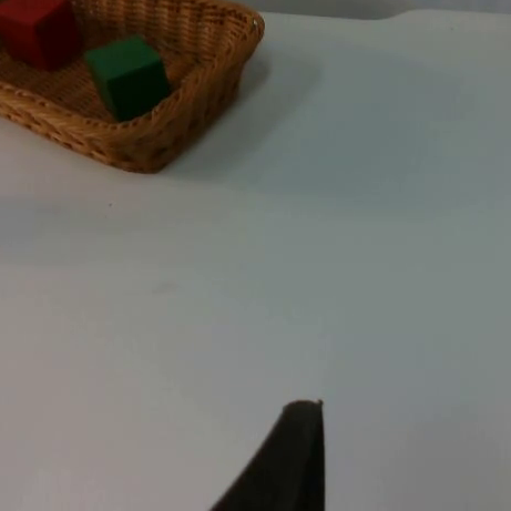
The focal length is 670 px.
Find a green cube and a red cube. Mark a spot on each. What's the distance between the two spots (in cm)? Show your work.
Green cube: pixel (128, 70), depth: about 54.8 cm
Red cube: pixel (39, 31), depth: about 60.4 cm
Offset across the image: about 10.9 cm
Depth offset = 60.4 - 54.8 = 5.6 cm
Distance = sqrt(offset across the image^2 + depth offset^2) = sqrt(10.9^2 + 5.6^2) = 12.3 cm
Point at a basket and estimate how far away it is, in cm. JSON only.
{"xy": [204, 37], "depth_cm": 62.8}
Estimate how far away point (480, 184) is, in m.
0.556
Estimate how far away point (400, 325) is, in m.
0.466
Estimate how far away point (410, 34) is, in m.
0.695
